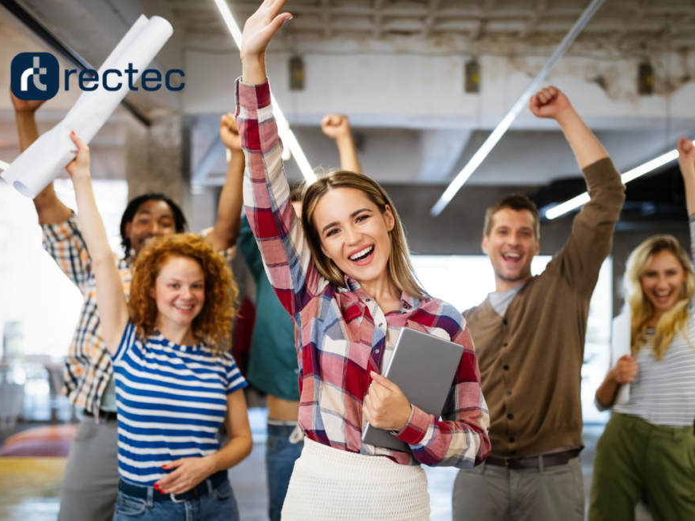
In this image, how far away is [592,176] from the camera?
6.19ft

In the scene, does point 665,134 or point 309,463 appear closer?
point 309,463

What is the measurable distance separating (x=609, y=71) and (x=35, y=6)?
3812 millimetres

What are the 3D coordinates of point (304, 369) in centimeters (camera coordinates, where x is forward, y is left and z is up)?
(120, 9, -24)

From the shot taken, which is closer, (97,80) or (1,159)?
(97,80)

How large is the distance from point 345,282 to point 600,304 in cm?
497

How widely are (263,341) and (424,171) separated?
357 cm

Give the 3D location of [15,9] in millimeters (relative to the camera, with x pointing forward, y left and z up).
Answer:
(2318, 1391, 1051)

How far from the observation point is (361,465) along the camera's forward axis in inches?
43.8

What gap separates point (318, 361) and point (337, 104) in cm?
292

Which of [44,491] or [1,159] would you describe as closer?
[1,159]

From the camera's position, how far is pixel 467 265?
3565 mm

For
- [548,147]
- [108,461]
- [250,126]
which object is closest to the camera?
[250,126]

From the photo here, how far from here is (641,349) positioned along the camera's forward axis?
267 cm

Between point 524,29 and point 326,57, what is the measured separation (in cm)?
145

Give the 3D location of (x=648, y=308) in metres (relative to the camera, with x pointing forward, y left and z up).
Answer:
(2.78, -1.58, -0.25)

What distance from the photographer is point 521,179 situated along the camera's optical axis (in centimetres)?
519

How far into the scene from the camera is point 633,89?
4121 millimetres

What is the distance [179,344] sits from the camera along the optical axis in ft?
6.02

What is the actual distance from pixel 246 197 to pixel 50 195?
4.35ft

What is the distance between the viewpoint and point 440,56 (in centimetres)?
391

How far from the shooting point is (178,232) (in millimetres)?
2520

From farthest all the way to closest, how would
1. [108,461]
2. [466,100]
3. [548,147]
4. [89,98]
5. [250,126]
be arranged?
[548,147] → [466,100] → [108,461] → [89,98] → [250,126]
